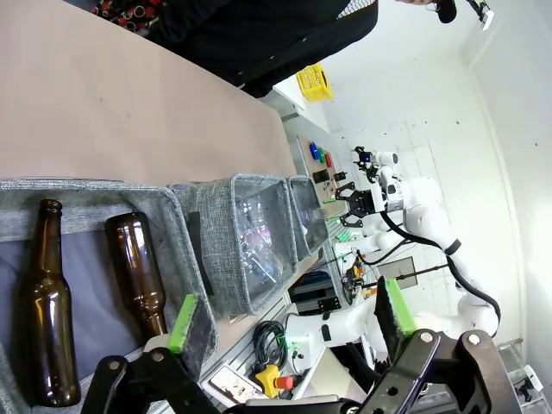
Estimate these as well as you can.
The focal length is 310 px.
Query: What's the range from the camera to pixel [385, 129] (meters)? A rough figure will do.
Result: 3.3 metres
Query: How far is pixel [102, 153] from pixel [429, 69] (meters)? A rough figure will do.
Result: 3.7 metres
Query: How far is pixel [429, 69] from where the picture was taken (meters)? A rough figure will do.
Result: 3.0 metres
